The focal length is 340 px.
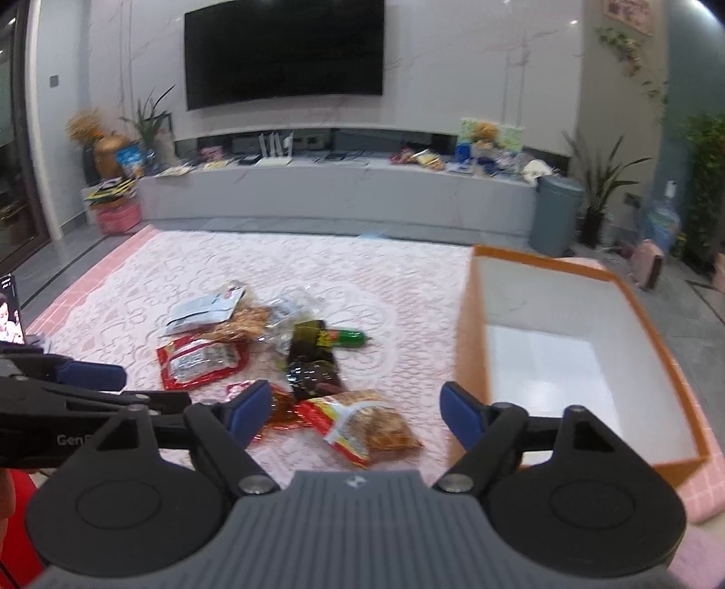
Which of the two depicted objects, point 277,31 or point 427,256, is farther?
point 277,31

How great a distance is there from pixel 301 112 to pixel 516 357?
1858 millimetres

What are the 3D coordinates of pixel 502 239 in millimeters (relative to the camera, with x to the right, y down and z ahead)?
(769, -358, 1686)

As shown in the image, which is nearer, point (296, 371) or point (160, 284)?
point (296, 371)

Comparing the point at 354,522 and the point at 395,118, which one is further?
the point at 395,118

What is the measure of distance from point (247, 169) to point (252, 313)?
5.195 feet

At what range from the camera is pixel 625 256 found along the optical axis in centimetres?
162.1

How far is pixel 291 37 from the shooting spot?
4.539ft

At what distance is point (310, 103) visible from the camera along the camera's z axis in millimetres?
1686

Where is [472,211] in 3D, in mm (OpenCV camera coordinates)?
(608, -508, 1702)

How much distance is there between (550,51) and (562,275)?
187.4 centimetres

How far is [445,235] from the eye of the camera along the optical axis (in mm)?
1702

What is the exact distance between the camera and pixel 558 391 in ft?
1.15

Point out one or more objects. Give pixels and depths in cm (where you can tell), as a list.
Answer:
- red-and-yellow packet (363, 426): 26.0 cm
- orange box (471, 340)

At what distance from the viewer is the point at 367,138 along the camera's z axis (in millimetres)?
1835

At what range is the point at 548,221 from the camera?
148.8 centimetres

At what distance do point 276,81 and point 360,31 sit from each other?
540mm

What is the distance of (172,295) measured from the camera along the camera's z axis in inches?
19.96
